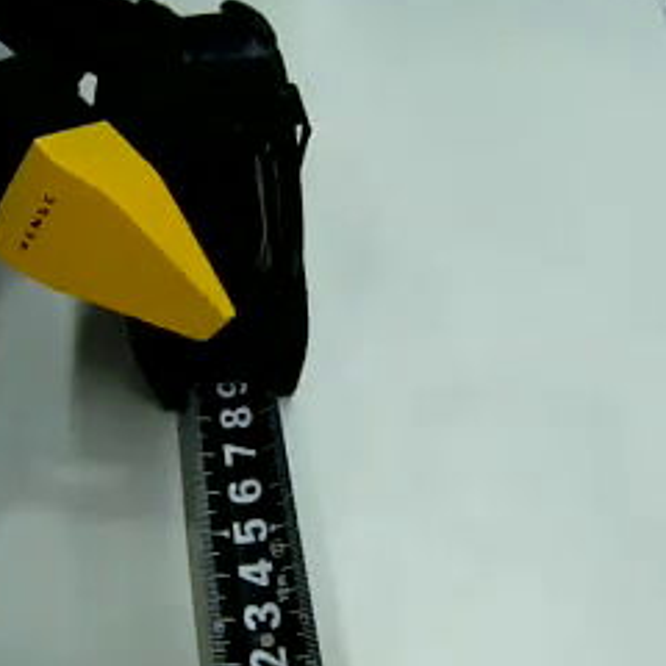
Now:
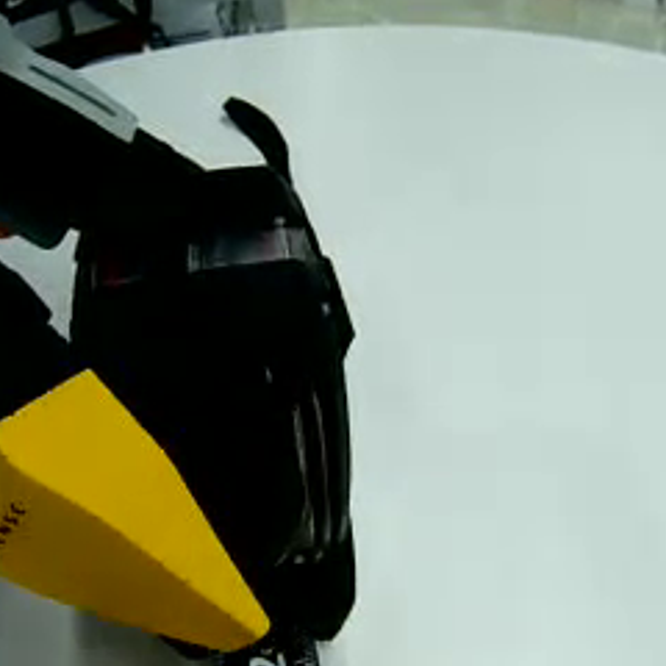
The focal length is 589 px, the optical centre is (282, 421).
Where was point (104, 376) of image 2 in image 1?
[116, 126]
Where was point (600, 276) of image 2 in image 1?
[559, 155]
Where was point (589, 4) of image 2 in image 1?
out of view
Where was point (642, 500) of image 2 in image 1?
[586, 330]
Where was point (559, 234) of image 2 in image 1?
[523, 120]
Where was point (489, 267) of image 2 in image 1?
[456, 140]
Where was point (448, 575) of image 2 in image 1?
[404, 372]
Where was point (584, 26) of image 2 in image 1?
out of view
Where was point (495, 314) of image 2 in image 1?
[457, 176]
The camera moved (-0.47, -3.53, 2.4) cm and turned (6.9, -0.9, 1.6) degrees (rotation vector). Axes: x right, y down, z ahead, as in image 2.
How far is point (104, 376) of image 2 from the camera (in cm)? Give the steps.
Match in image 1: (116, 126)
Lens distortion: too large to triangulate
Estimated depth ≈ 8.6 cm
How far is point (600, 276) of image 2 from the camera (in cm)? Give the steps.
Match in image 1: (559, 155)
Lens distortion: too large to triangulate
Estimated depth ≈ 20.5 cm
